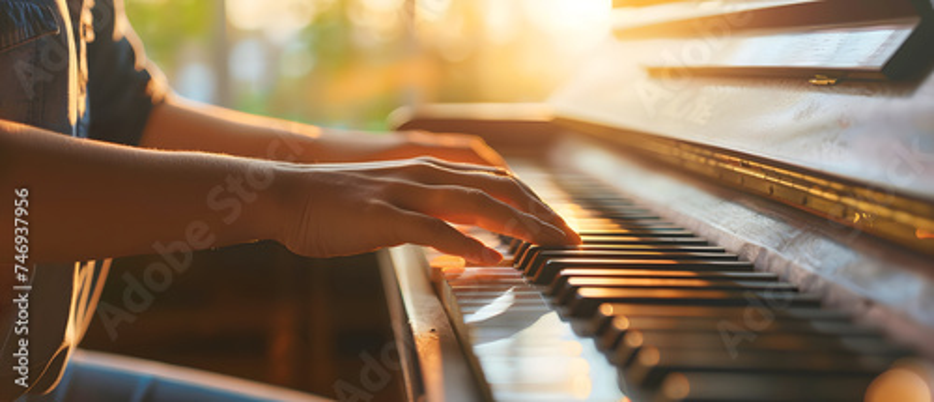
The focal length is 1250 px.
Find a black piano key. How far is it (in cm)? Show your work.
Position in the image: (750, 344)
Edge pixels: (608, 352), (903, 348)
Size in pixels = sqrt((903 - 608)**2 + (352 - 348)**2) = 295 px
Physical size ~ 8.5 cm
Distance from the camera = focal length * physical size / size in pixels = 1250 * 8.5 / 295 = 36.0 cm
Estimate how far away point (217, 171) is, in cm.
43.6
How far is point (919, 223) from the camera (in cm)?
37.1
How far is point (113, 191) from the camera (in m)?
0.427
